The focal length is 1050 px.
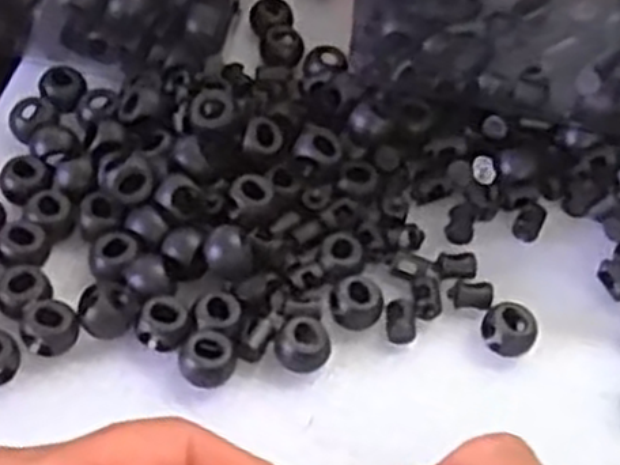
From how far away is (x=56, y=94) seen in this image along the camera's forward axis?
38.6cm

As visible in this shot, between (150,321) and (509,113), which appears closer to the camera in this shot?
(150,321)

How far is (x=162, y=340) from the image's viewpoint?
1.082 feet

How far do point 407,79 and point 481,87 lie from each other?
28 mm

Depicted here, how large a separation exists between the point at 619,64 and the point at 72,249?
0.650 feet

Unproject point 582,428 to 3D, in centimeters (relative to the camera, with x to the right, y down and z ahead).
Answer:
(8.6, 6.2, 33.6)

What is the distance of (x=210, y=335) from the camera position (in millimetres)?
327

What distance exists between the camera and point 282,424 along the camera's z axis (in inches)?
12.80

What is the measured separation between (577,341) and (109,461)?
0.179 metres

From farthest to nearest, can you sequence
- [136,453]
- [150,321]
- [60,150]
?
[60,150] → [150,321] → [136,453]

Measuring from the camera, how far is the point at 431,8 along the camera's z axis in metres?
0.364

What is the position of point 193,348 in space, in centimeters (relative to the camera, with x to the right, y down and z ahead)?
(-3.6, 3.6, 32.3)

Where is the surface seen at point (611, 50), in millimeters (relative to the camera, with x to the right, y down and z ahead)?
(103, -62, 366)

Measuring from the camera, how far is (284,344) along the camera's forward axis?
33.3cm

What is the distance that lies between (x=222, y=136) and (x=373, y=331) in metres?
0.090

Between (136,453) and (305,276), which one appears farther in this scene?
(305,276)

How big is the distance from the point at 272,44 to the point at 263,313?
0.130m

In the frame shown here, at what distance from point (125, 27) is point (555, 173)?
0.553 feet

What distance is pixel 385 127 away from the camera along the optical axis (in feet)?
1.244

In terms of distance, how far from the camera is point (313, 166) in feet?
1.206

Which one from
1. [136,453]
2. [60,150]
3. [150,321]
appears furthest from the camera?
[60,150]

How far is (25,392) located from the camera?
32.0 cm

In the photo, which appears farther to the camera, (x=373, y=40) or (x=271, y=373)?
(x=373, y=40)
